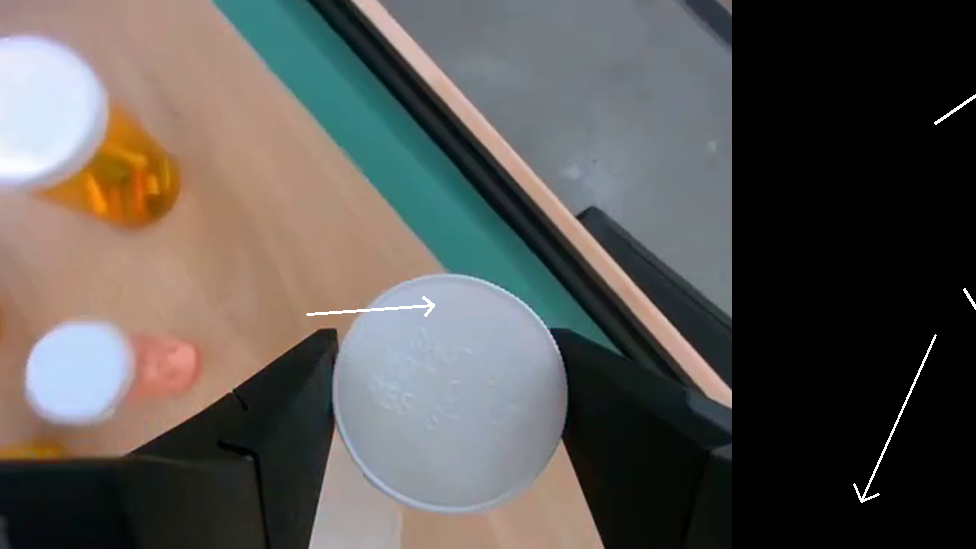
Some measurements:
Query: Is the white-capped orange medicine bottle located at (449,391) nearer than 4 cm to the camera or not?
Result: No
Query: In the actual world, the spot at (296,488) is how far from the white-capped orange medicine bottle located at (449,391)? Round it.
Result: Approximately 4 cm.
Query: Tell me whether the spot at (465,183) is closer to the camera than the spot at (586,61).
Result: Yes
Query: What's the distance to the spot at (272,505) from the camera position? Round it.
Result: Around 7 cm.
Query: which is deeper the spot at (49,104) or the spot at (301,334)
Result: The spot at (301,334) is deeper.
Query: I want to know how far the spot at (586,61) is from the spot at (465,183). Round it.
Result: approx 111 cm
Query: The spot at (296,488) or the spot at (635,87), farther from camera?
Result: The spot at (635,87) is farther.
